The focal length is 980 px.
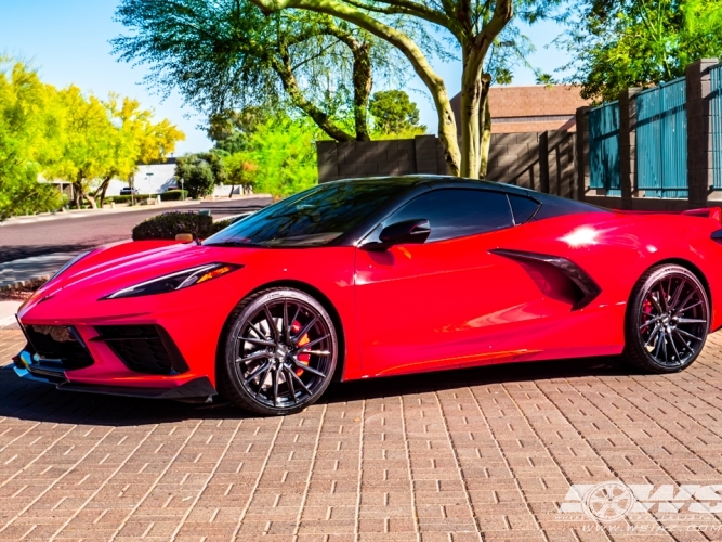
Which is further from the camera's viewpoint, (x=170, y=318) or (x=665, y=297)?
(x=665, y=297)

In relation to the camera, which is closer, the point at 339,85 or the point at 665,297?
the point at 665,297

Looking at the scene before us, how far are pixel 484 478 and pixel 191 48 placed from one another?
17.8 meters

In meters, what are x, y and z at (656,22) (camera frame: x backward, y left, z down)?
(-28.49, -8.63, -7.26)

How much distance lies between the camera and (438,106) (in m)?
17.4

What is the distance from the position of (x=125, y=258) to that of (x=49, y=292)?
0.61m

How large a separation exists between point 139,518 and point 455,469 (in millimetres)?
1569

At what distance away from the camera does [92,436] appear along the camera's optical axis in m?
5.79

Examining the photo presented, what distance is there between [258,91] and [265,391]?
17.5 meters

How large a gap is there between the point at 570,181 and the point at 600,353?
574 inches

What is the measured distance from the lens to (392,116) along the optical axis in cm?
4270

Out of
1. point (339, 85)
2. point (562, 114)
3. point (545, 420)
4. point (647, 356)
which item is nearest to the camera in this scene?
point (545, 420)

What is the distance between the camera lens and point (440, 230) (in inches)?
261

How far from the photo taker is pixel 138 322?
5.80 meters

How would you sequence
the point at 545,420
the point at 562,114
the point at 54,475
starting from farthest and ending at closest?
1. the point at 562,114
2. the point at 545,420
3. the point at 54,475

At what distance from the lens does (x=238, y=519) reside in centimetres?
422

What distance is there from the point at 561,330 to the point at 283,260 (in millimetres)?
2067

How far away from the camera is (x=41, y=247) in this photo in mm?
28804

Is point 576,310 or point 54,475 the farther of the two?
point 576,310

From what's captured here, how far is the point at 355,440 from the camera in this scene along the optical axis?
5548 mm

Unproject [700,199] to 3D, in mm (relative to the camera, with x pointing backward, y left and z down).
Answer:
(-12449, -4340, -905)

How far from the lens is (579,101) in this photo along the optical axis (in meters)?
57.7

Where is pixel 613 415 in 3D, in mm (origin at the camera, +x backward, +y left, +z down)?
(-5960, -1540, 882)
